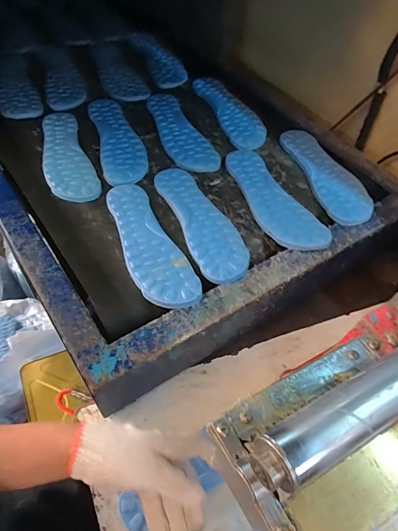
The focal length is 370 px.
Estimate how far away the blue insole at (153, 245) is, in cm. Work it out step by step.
Edge pixels: (110, 189), (184, 308)
Actual size ≈ 19.9 cm
Apparent size = sqrt((184 - 110)^2 + (308 - 189)^2) = 140 px
Distance from the camera = focal length * actual size / apparent size = 370 * 19.9 / 140 = 52.6 cm
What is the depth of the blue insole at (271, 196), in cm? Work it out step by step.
Edge pixels: (229, 152), (321, 249)
Actual size ≈ 21.2 cm
Apparent size = sqrt((321 - 229)^2 + (249 - 152)^2) = 134 px
Distance from the camera = focal length * actual size / apparent size = 370 * 21.2 / 134 = 58.5 cm
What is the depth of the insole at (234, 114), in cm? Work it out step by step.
Edge pixels: (205, 78), (257, 149)
Actual size ≈ 17.5 cm
Apparent size = sqrt((257 - 205)^2 + (149 - 78)^2) = 88 px
Distance from the camera = focal length * actual size / apparent size = 370 * 17.5 / 88 = 73.6 cm
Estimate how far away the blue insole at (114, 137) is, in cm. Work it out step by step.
Edge pixels: (108, 99), (129, 184)
Actual size ≈ 15.8 cm
Apparent size = sqrt((129 - 108)^2 + (184 - 99)^2) = 88 px
Distance from the camera = focal length * actual size / apparent size = 370 * 15.8 / 88 = 66.4 cm
